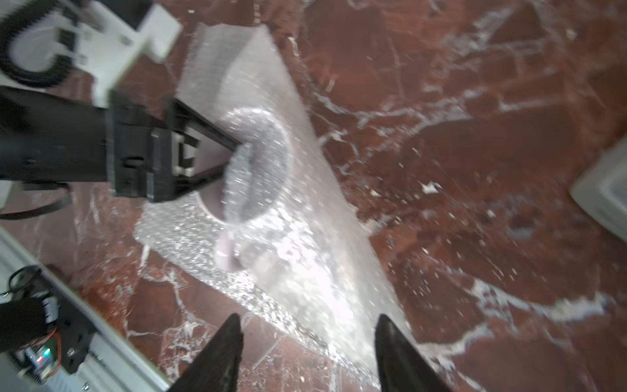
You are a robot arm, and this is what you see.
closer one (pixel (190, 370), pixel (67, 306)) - Pixel (190, 370)
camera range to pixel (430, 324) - 20 cm
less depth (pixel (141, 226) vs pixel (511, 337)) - Pixel (511, 337)
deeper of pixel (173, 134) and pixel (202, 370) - Pixel (173, 134)
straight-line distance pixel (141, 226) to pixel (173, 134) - 24 cm
